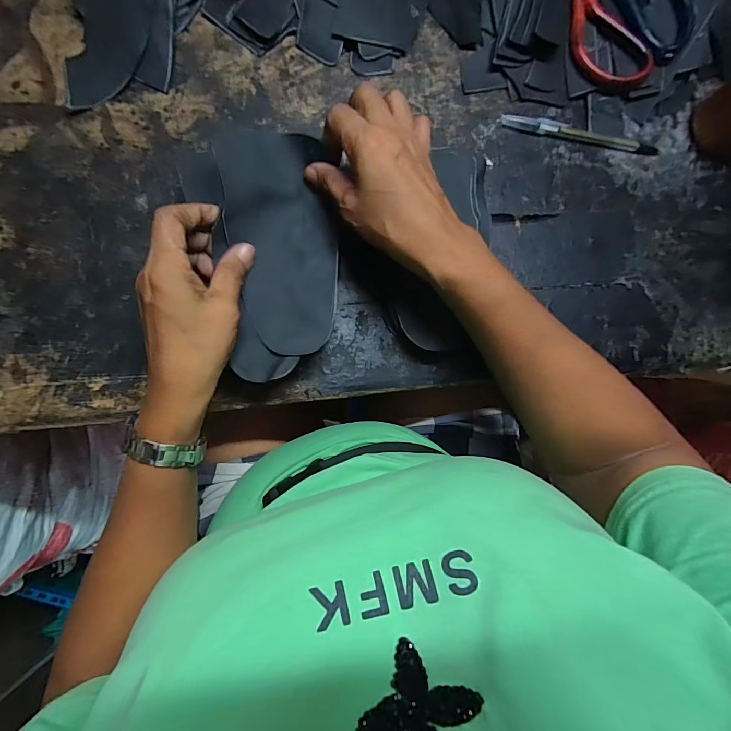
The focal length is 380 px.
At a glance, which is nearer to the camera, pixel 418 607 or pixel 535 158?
pixel 418 607

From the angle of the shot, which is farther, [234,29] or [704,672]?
[234,29]

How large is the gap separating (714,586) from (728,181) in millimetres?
408

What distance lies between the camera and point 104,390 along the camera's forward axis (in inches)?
11.68

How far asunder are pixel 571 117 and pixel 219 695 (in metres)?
0.497

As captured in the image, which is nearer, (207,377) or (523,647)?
(523,647)

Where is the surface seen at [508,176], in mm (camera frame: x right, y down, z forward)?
(132, -176, 360)

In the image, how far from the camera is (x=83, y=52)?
0.316 m

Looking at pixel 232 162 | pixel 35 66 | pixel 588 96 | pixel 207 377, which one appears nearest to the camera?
pixel 207 377

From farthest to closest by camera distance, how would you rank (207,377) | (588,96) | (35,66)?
1. (588,96)
2. (35,66)
3. (207,377)

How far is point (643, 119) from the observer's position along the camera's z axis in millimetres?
381

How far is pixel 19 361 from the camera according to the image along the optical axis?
288 mm

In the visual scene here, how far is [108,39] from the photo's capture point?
312 mm

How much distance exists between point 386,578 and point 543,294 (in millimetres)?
294

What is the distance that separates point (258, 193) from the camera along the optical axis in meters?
0.288

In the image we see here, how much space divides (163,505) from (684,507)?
30.6 centimetres

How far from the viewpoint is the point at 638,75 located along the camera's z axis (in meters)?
0.364

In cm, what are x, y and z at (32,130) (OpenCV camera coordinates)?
(-27.8, -19.5, 30.7)

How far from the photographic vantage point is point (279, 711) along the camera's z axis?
132 mm

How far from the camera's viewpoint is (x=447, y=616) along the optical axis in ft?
0.491

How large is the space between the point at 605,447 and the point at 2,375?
0.447 m

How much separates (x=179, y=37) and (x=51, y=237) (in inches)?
8.14

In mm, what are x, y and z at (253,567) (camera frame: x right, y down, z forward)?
(-51, 91, 168)
